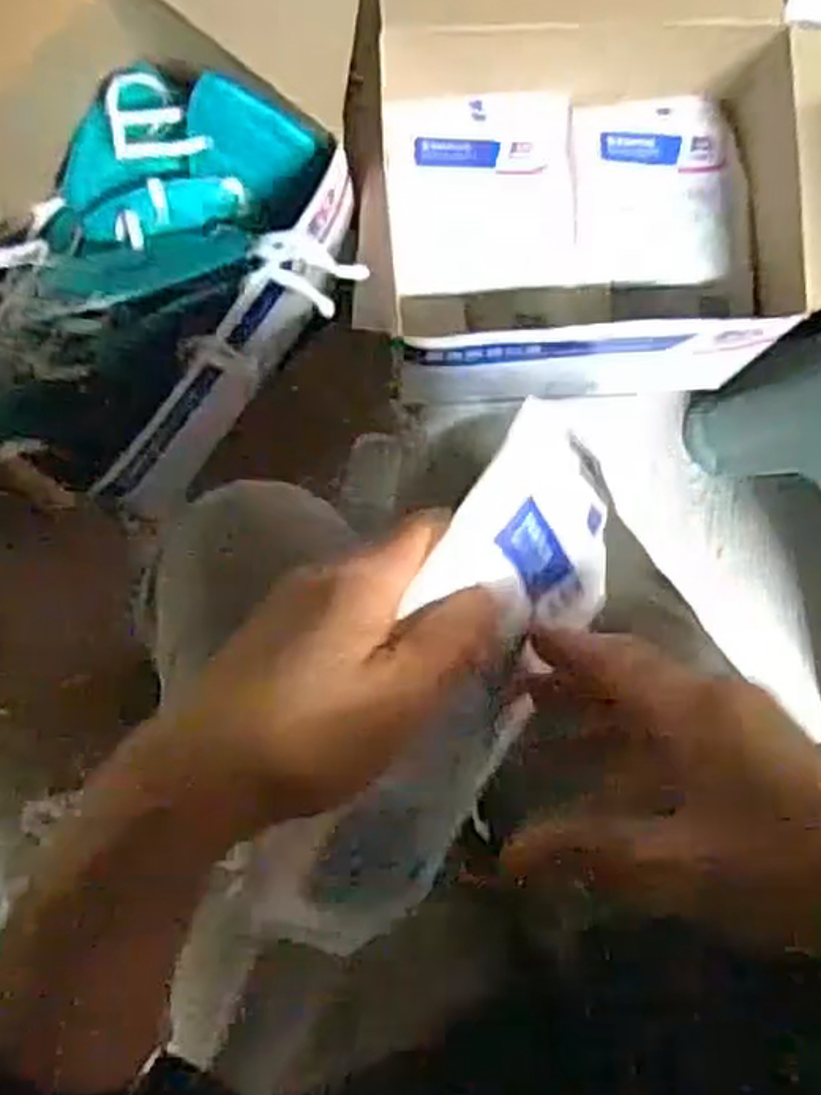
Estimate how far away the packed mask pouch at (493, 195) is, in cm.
70.3
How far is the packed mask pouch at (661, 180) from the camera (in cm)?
71.5
